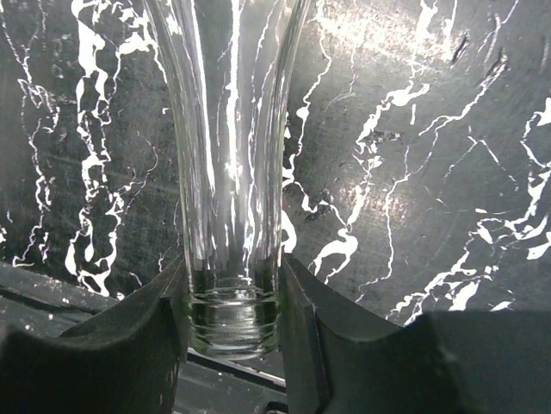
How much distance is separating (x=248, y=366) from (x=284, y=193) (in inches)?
5.92

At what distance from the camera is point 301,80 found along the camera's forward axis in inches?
8.82

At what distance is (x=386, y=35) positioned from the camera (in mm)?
213

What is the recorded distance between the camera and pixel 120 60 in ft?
0.745

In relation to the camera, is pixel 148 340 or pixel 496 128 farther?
pixel 496 128

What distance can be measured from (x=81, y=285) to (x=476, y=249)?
0.289 meters

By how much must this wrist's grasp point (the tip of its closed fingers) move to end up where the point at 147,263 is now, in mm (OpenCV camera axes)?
(-81, 22, 125)

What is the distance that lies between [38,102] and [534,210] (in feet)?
1.067

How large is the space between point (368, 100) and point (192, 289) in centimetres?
15.5

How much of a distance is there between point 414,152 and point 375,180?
0.090ft

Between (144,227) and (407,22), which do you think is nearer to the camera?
(407,22)

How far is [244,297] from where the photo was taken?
132 mm

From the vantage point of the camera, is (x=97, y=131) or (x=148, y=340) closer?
(x=148, y=340)

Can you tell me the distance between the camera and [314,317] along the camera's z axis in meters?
0.082

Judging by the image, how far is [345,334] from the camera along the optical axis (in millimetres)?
69

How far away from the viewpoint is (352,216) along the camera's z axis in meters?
0.249

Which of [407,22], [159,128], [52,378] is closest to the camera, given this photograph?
[52,378]

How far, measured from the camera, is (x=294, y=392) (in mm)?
104

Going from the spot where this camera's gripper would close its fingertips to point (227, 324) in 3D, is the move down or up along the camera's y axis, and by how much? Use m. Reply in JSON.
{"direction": "down", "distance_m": 0.020}

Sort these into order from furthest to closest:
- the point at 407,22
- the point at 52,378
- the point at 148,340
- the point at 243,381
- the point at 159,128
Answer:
the point at 243,381 > the point at 159,128 > the point at 407,22 > the point at 148,340 > the point at 52,378

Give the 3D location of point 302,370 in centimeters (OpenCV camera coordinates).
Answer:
(0.6, 3.9, 8.9)

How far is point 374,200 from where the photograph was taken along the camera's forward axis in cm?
24.4

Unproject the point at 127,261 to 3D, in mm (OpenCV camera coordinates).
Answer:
(-113, 42, 275)

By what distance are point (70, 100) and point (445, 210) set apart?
9.98 inches

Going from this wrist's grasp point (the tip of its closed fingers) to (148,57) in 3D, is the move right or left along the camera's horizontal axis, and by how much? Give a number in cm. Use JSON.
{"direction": "left", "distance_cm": 6.3}

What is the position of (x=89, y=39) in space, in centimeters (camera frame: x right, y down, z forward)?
(-11.7, -10.5, 22.4)

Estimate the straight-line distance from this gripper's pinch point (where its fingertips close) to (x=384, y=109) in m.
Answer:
0.135
